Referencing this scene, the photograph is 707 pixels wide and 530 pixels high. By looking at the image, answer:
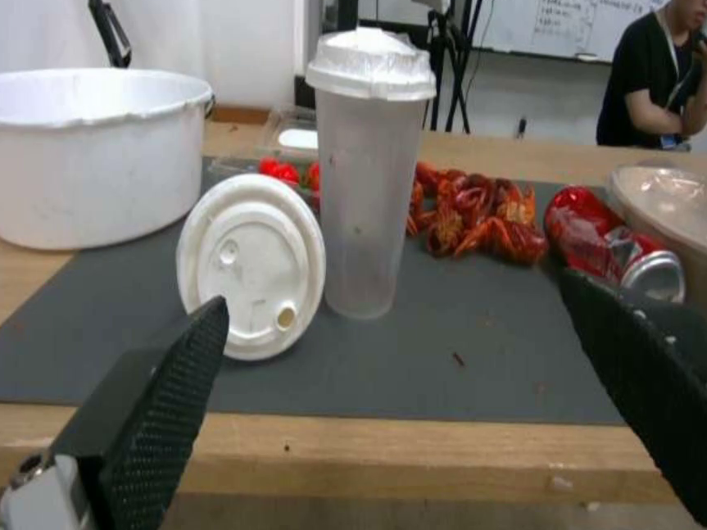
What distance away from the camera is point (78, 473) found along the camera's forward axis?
0.067m

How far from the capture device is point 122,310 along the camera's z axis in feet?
0.955

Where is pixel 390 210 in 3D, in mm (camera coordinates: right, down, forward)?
(25, -27, 271)

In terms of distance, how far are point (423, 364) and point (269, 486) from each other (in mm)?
114

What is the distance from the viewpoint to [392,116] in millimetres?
239

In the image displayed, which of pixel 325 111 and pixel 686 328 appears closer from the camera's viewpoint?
pixel 686 328

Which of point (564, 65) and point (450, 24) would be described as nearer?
point (450, 24)

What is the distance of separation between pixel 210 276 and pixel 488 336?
198mm

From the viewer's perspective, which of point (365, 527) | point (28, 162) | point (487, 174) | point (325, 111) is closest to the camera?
point (325, 111)

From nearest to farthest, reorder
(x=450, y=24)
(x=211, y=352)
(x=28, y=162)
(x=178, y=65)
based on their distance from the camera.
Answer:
(x=211, y=352), (x=28, y=162), (x=178, y=65), (x=450, y=24)

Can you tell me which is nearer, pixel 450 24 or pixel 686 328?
pixel 686 328

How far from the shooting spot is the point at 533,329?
0.308 m

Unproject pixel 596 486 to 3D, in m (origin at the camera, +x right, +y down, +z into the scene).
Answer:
(0.134, 0.092, 0.217)

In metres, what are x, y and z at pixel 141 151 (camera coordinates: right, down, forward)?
(-0.179, -0.072, 0.335)

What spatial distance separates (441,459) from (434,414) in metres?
0.026

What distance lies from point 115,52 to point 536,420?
67.9 centimetres

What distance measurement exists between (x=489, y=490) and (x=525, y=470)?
0.021 m

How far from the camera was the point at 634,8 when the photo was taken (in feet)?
7.956

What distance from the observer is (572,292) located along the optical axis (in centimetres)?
11.0

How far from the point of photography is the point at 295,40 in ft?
2.365

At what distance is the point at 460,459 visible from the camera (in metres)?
0.215

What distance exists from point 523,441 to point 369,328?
0.117 metres

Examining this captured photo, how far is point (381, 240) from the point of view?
0.278 metres
